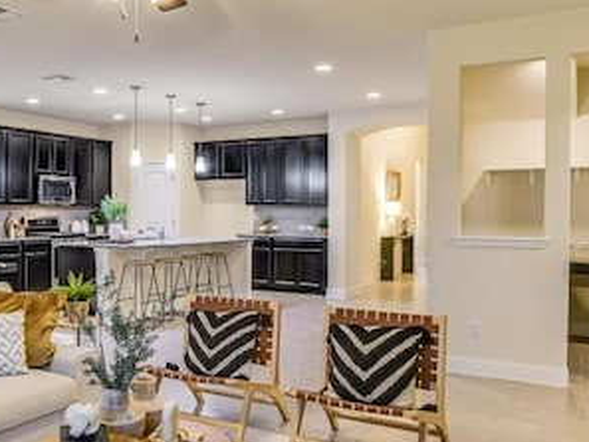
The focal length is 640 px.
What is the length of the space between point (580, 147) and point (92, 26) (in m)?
4.69

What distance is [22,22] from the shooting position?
14.9 ft

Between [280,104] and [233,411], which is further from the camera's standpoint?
[280,104]

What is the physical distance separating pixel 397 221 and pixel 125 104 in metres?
6.04

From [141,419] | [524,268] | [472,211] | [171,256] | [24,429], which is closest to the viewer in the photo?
[141,419]

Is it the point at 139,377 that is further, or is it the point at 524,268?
the point at 524,268

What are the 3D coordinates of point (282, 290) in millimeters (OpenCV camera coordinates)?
(-246, 1103, 10257)

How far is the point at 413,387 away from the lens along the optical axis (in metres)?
3.43

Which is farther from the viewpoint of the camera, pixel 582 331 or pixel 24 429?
pixel 582 331

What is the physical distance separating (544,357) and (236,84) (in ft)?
13.4

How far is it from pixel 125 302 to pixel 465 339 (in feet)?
11.9

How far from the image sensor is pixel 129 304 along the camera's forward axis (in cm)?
715

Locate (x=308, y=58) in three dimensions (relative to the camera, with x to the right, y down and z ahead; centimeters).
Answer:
(9, -154, 615)

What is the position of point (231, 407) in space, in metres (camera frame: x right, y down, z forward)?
(-0.44, 1.26, 4.28)

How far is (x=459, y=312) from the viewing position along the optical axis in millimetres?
5396

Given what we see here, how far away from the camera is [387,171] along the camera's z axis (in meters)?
11.9

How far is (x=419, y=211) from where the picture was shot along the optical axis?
1375cm

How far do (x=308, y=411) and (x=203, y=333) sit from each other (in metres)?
0.93

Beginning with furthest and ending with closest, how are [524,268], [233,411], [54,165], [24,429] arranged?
[54,165]
[524,268]
[233,411]
[24,429]

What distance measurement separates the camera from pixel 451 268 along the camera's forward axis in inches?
212

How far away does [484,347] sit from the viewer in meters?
5.34

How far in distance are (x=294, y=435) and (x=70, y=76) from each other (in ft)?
15.4

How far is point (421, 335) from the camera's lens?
11.3 feet
